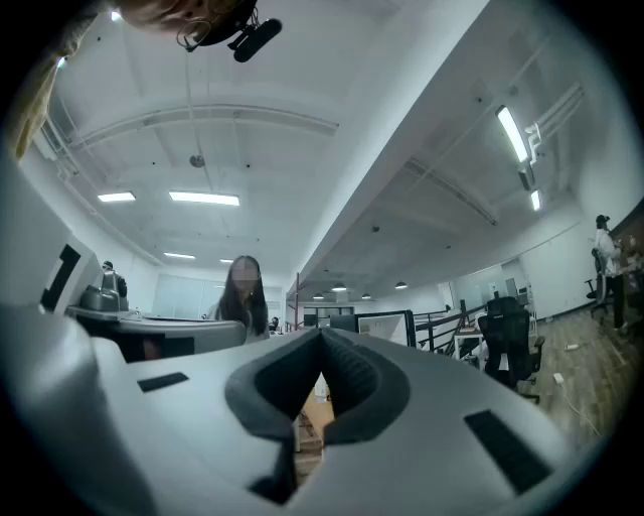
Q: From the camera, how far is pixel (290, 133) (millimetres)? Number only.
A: 1755
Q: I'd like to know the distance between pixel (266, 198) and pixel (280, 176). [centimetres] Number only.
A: 65.2
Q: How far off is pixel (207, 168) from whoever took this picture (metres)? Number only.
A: 2.062
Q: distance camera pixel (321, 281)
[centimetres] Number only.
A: 606.7
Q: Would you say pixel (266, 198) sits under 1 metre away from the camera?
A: Nope
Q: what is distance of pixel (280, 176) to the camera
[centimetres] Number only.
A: 247.0
